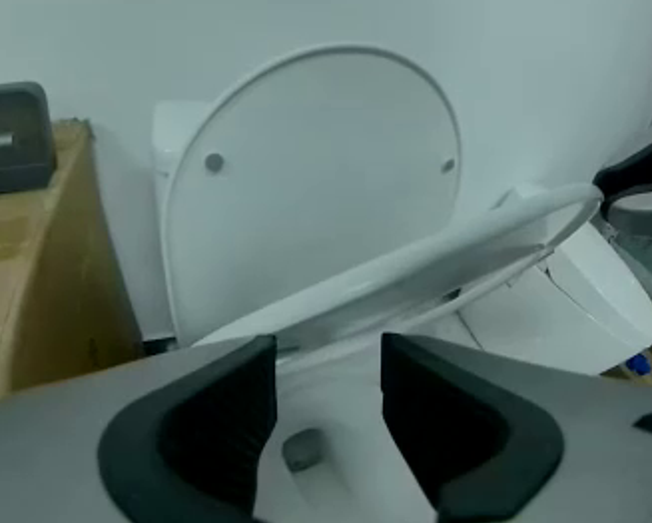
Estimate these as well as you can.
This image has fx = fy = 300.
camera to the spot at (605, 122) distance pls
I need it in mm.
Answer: Approx. 955 mm.
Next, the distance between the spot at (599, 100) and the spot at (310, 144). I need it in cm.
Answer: Approx. 132 cm.
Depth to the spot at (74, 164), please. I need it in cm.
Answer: Approx. 28 cm.
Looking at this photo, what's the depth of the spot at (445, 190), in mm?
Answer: Approx. 378 mm.
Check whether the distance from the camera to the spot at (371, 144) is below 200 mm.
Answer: No.
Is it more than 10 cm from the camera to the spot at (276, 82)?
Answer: Yes.
